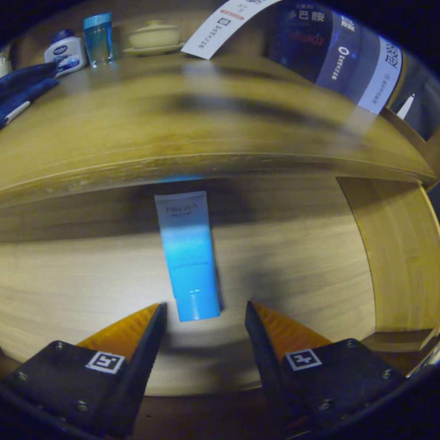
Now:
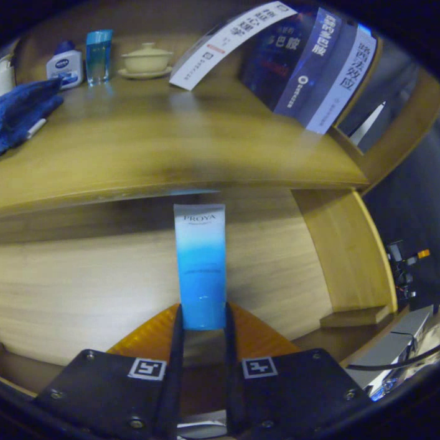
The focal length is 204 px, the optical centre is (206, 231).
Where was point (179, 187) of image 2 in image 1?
[190, 166]
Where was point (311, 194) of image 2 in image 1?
[366, 186]
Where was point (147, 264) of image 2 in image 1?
[155, 273]
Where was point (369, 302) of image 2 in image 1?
[418, 324]
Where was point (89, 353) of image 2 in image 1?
on the gripper
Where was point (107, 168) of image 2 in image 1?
[79, 142]
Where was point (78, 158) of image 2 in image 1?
[51, 135]
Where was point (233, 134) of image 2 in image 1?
[270, 97]
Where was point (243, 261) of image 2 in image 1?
[281, 273]
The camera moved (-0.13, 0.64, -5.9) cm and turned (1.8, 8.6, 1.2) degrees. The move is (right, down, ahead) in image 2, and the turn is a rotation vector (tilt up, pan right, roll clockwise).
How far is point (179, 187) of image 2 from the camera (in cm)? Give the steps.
Same point in image 1: (190, 166)
Lens distortion: too large to triangulate
Depth: about 12.8 cm
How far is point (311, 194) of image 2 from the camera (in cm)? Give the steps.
Same point in image 1: (366, 186)
Lens distortion: too large to triangulate
Depth: about 25.0 cm
